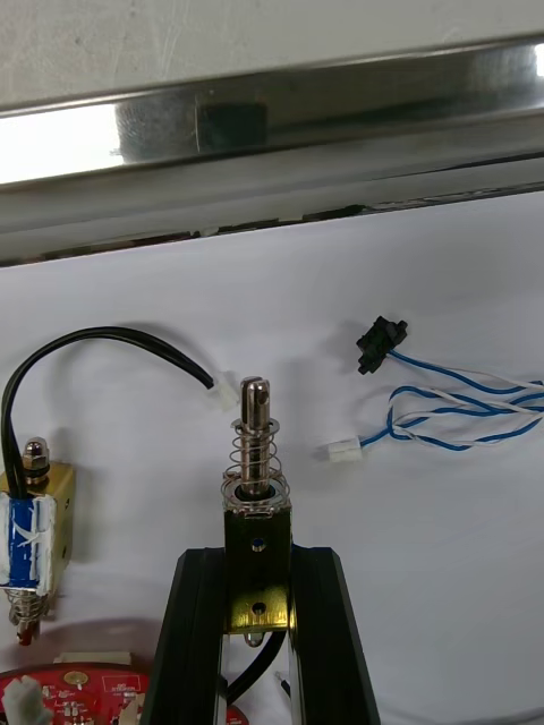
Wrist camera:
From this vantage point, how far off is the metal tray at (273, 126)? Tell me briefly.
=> Roughly 0.068 m.
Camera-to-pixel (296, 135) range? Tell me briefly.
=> Somewhere near 0.069 m.
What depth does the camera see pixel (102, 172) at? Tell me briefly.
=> 0.069 m.
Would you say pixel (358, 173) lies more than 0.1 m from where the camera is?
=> No.
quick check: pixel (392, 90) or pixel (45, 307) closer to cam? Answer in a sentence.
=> Pretty sure it's pixel (392, 90).
